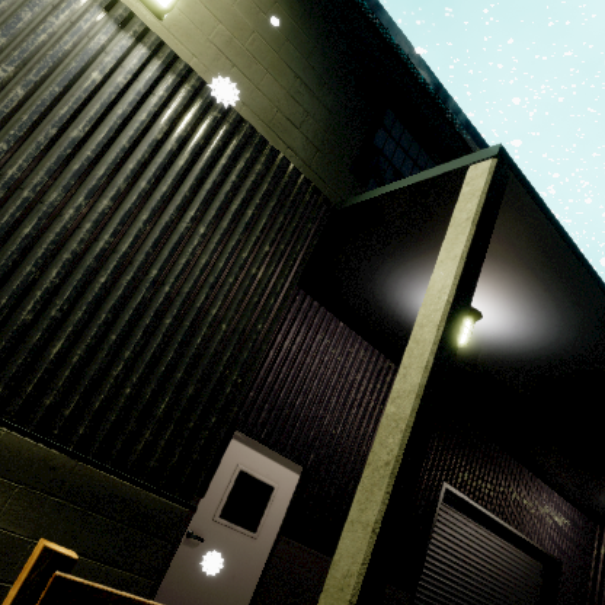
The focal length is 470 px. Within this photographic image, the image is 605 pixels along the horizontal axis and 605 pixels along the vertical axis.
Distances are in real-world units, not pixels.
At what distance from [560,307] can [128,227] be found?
454 cm

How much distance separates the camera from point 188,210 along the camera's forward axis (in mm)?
4248

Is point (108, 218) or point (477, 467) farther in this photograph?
point (477, 467)

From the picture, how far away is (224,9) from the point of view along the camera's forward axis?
4.65 metres

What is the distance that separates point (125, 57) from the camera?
13.0 feet

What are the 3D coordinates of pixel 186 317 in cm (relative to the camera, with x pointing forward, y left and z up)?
(417, 106, -13)

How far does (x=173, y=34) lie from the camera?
4.28 meters

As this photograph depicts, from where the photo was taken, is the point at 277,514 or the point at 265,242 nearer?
the point at 265,242

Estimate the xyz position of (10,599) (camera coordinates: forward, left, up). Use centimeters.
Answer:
(161, 103, -104)

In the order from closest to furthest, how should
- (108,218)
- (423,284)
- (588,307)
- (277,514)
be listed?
(108,218) → (588,307) → (423,284) → (277,514)

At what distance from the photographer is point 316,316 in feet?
25.2

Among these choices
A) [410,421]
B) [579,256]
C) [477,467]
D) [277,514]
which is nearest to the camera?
[410,421]

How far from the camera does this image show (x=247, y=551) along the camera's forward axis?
22.1ft

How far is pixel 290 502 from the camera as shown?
7218mm

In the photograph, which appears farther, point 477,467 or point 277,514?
point 477,467

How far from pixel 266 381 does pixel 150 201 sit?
3.72 m

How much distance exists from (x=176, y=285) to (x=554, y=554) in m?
12.0

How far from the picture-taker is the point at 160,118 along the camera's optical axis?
13.6 feet

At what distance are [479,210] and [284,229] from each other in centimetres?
202

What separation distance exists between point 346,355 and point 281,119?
4304 millimetres

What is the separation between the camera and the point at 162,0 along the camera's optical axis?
159 inches

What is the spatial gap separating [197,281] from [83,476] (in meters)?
1.84

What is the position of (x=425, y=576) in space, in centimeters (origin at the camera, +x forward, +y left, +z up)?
(924, -232, -523)
